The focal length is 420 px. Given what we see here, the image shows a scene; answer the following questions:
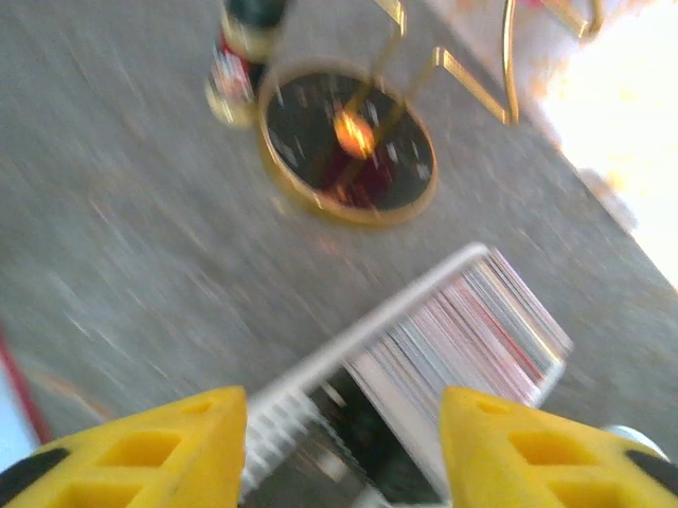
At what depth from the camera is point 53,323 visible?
216mm

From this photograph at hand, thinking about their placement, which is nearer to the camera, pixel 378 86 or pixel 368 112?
pixel 368 112

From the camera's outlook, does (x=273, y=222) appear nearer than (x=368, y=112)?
Yes

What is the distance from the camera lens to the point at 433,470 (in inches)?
8.04

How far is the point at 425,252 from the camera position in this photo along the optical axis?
34.0cm

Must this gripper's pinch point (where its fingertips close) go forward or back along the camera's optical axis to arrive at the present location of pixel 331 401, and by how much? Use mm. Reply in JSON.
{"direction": "forward", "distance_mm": 140}

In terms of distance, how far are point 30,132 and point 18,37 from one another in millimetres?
78

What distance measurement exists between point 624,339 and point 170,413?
445 mm

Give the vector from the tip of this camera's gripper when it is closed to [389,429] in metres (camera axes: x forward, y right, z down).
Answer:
(0.116, 0.023, 0.056)

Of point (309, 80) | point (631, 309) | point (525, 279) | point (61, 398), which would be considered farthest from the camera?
point (631, 309)

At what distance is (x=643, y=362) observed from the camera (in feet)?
1.292

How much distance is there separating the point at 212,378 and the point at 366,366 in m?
0.090

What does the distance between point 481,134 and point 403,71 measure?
4.22 inches

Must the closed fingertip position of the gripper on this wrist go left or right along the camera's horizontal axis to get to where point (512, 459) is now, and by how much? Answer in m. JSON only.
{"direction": "right", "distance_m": 0.025}

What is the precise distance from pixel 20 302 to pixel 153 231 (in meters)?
0.077

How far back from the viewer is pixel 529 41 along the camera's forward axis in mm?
475

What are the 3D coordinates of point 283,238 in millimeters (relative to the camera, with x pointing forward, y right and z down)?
(293, -42, -8)

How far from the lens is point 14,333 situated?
208 mm

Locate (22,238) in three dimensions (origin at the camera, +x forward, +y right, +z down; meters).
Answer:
(0.227, -0.178, -0.007)

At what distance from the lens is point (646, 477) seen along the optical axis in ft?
0.189

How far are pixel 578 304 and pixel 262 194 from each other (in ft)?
1.019

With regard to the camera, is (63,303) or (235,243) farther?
(235,243)

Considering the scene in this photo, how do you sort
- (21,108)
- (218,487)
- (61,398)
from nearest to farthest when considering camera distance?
(218,487) < (61,398) < (21,108)

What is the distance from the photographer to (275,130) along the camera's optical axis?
0.306 meters

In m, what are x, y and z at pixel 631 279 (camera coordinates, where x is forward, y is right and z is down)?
(0.444, 0.312, 0.032)

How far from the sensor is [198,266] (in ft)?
0.854

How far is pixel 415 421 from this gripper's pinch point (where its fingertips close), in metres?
0.135
